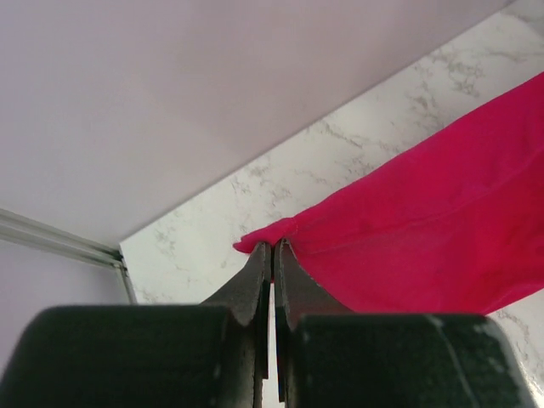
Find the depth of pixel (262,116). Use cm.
58.3 cm from the camera.

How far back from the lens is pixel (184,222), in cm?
It's about 65.8 cm away.

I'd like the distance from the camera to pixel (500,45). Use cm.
Roughly 63.0 cm from the viewpoint.

